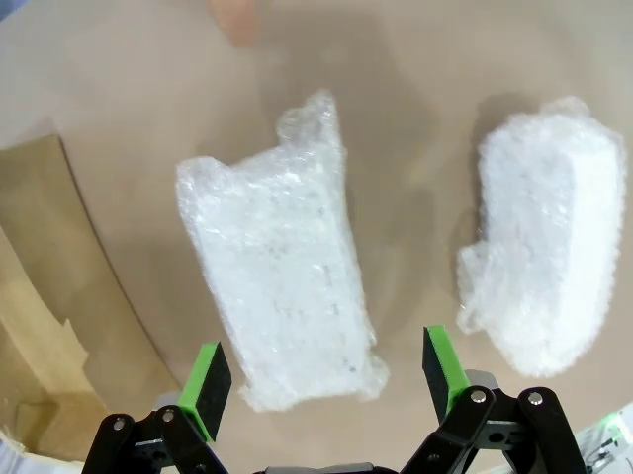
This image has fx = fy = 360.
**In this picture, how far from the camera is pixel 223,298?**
19 cm

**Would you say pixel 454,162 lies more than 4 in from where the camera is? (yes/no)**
Yes

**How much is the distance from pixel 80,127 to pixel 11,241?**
9 cm

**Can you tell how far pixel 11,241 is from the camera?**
14 cm

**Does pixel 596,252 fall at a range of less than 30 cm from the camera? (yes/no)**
Yes

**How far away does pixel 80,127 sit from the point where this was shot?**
20 cm

